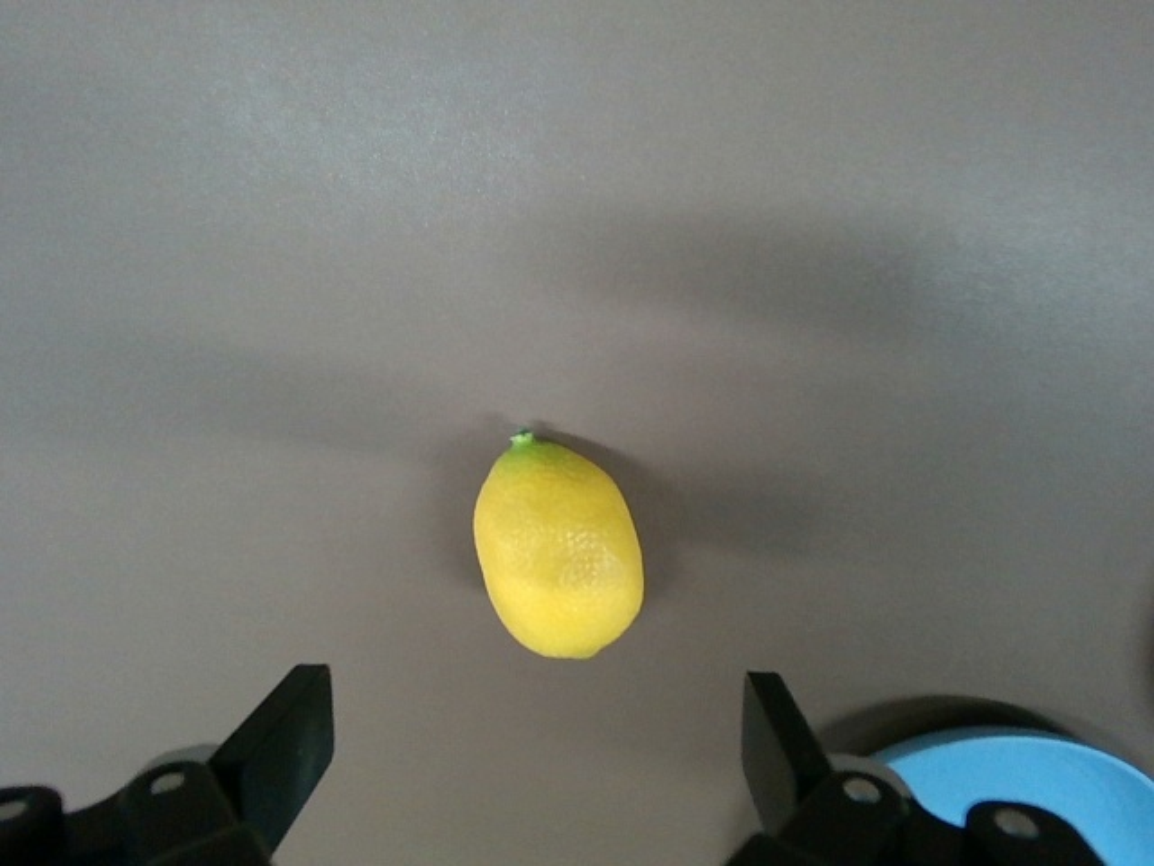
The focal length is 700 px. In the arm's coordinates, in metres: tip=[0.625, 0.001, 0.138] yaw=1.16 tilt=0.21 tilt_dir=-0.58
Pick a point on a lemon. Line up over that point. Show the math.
Lemon: at (558, 551)
Going straight down, the gripper lands at: (562, 543)
Offset right in the image ≈ -0.001 m
Offset up in the image ≈ -0.003 m
Image right, in the arm's axes = (cos(yaw), sin(yaw)) = (cos(1.16), sin(1.16)) = (0.399, 0.917)
Image up, in the arm's axes = (-sin(yaw), cos(yaw)) = (-0.917, 0.399)
Move = offset right × image right + offset up × image up = -0.001 × (0.399, 0.917) + (-0.003) × (-0.917, 0.399) = (0.002, -0.002) m
New position = tip + move = (0.625, 0.001) + (0.002, -0.002) = (0.627, -0.001) m
Length of the move = √(0.002² + (-0.002)²) = 0.003 m
Lined up before the move (within 0.02 m)? 0.003 < 0.02, so yes
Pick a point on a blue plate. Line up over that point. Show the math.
Blue plate: at (1028, 778)
Going straight down, the gripper lands at: (562, 543)
Offset right in the image ≈ 0.218 m
Offset up in the image ≈ -0.149 m
Image right, in the arm's axes = (cos(yaw), sin(yaw)) = (cos(1.16), sin(1.16)) = (0.399, 0.917)
Image up, in the arm's axes = (-sin(yaw), cos(yaw)) = (-0.917, 0.399)
Move = offset right × image right + offset up × image up = 0.218 × (0.399, 0.917) + (-0.149) × (-0.917, 0.399) = (0.224, 0.140) m
New position = tip + move = (0.625, 0.001) + (0.224, 0.140) = (0.849, 0.141) m
Length of the move = √(0.224² + 0.140²) = 0.264 m
Lined up before the move (within 0.02 m)? 0.264 ≥ 0.02, so no
